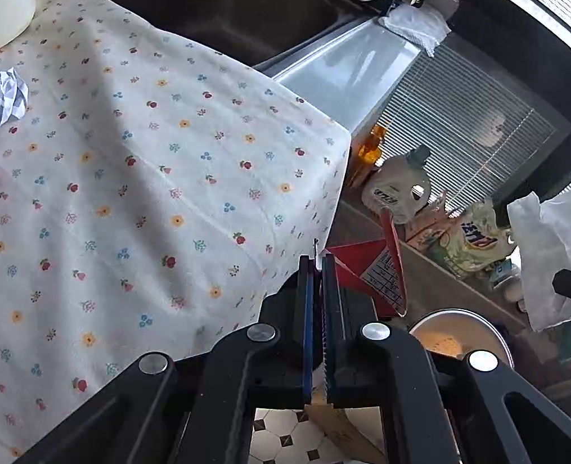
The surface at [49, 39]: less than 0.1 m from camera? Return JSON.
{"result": false}
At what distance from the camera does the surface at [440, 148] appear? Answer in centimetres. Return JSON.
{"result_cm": 82}
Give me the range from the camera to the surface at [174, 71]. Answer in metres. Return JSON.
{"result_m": 0.25}
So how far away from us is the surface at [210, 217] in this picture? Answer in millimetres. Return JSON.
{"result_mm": 209}
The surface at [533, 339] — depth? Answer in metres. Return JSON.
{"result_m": 0.91}
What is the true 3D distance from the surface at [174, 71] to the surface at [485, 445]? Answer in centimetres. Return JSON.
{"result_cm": 30}
